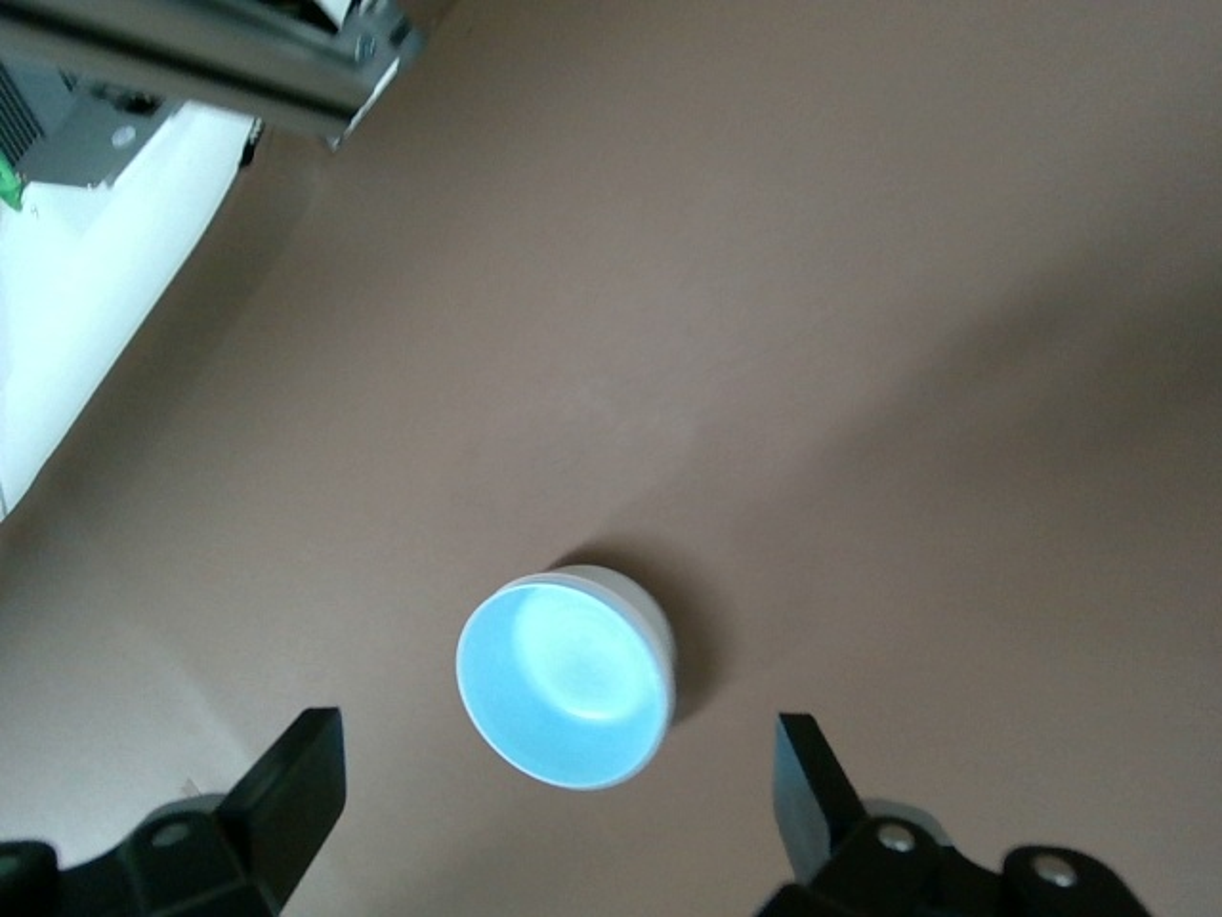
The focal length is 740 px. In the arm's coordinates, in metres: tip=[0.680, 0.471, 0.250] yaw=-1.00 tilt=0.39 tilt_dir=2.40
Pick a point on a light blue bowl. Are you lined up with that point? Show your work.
Light blue bowl: pixel (566, 658)
Going straight down, the gripper lands at: (764, 479)
Gap right in the image ≈ -0.114 m
Gap up in the image ≈ -0.116 m
Image right, in the arm's axes = (cos(yaw), sin(yaw)) = (cos(-1.00), sin(-1.00)) = (0.540, -0.841)
Image up, in the arm's axes = (-sin(yaw), cos(yaw)) = (0.841, 0.540)
Move = gap right * image right + gap up * image up = -0.114 * (0.540, -0.841) + (-0.116) * (0.841, 0.540) = (-0.159, 0.033) m
New position = tip + move = (0.680, 0.471) + (-0.159, 0.033) = (0.521, 0.504) m
Length of the move = sqrt((-0.159)^2 + 0.033^2) = 0.162 m
Lined up (within 0.02 m)? 0.162 >= 0.02, so no
